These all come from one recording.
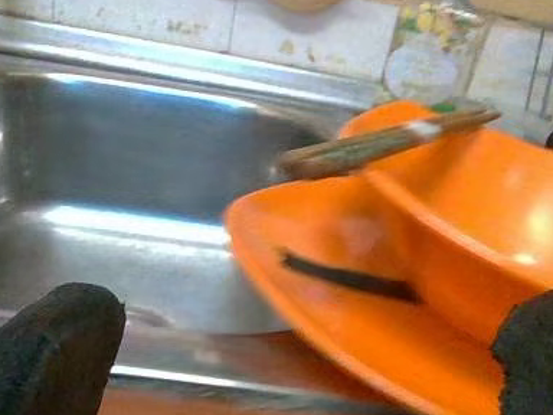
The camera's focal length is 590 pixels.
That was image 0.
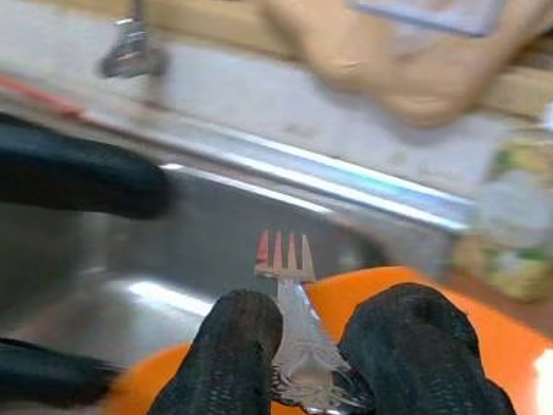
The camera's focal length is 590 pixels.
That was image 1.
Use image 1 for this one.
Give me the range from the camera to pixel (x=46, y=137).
The photo places pixel (x=46, y=137) at a depth of 14.7 cm.
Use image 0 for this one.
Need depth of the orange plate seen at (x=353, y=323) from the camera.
The distance from the camera to the orange plate seen at (x=353, y=323) comes out to 21.7 cm.
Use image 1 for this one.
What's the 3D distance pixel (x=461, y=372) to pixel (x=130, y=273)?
The straight-line distance between pixel (x=461, y=372) and pixel (x=130, y=273) is 56.4 cm.
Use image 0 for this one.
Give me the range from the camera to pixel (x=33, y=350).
The camera is separated from pixel (x=33, y=350) by 7.2 cm.
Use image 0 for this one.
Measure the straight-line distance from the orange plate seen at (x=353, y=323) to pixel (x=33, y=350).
From the orange plate seen at (x=353, y=323) to pixel (x=33, y=350) it is 15.9 cm.
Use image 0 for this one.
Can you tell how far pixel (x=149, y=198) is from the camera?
In camera coordinates, pixel (x=149, y=198) has a depth of 57.3 cm.
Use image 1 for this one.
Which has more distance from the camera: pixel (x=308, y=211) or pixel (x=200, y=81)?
Of the two, pixel (x=200, y=81) and pixel (x=308, y=211), the farther is pixel (x=200, y=81).
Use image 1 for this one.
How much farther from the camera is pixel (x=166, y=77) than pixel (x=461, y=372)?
The distance from the camera to pixel (x=166, y=77) exceeds that to pixel (x=461, y=372) by 59.9 cm.
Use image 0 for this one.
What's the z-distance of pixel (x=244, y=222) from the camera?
Along the camera's viewing axis, pixel (x=244, y=222) is 25.4 cm out.
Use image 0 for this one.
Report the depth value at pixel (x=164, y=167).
The estimated depth of pixel (x=164, y=167) from the camera is 56.4 cm.
